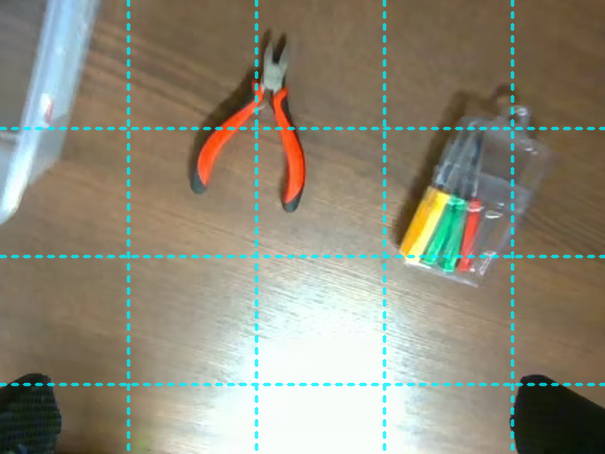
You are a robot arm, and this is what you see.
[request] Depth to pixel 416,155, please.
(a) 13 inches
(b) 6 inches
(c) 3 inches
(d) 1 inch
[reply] (a)
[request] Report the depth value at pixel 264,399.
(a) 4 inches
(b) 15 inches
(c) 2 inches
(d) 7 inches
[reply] (b)
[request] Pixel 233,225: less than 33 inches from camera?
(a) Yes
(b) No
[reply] (a)
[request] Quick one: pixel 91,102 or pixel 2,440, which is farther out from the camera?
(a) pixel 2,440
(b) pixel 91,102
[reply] (b)
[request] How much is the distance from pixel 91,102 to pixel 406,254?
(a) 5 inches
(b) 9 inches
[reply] (b)
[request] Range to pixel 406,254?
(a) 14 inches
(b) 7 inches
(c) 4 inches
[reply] (a)
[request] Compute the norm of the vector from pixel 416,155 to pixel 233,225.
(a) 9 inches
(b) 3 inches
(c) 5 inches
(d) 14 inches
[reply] (c)
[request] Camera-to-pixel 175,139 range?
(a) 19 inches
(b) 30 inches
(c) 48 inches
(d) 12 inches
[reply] (d)
